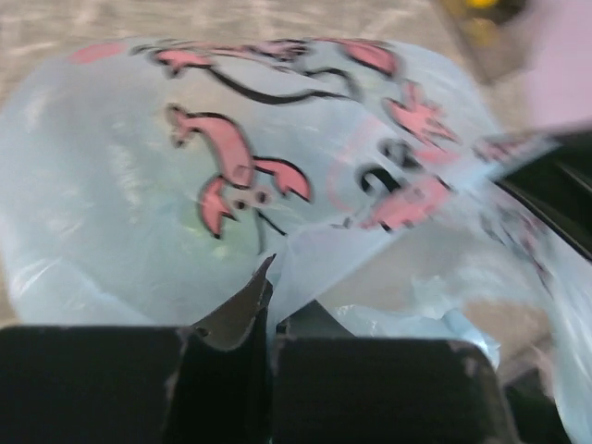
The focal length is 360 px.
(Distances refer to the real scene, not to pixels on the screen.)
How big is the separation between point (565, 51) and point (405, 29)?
36.3 centimetres

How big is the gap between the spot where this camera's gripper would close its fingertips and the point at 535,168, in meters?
0.131

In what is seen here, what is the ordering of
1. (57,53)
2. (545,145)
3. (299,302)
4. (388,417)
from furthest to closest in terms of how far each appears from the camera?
(57,53), (545,145), (299,302), (388,417)

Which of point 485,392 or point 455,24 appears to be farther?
point 455,24

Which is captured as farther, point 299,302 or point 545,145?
point 545,145

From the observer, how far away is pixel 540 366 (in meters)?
0.544

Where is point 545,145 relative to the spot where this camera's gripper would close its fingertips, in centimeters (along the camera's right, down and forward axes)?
(12.0, -5.4, 1.4)

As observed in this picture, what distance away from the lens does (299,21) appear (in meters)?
0.373

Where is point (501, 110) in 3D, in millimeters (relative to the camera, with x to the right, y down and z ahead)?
(335, -184, 579)

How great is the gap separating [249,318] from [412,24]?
51.3 cm

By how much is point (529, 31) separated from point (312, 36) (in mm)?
530

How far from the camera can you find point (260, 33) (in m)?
0.344

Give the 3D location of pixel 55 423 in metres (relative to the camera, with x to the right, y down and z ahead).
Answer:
(-0.019, 0.016, 0.029)

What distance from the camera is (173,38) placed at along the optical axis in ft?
0.972

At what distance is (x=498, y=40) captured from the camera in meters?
0.585

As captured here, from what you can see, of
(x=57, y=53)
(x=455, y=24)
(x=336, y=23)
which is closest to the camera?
(x=57, y=53)

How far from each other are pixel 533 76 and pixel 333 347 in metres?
0.825

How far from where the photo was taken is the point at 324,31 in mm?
390

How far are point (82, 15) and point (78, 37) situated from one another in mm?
19

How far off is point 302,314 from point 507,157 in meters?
0.148

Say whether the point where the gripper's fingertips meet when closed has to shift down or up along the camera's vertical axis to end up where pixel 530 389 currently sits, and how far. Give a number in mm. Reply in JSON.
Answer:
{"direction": "down", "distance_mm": 216}

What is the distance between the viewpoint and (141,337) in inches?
1.32

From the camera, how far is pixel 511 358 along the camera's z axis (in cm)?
51.3

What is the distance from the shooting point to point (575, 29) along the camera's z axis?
0.608 metres

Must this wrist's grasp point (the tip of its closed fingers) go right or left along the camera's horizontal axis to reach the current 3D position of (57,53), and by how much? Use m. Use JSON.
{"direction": "left", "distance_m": 0.160}

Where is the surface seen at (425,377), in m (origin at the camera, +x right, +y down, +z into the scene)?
(0.011, 0.013, 0.031)
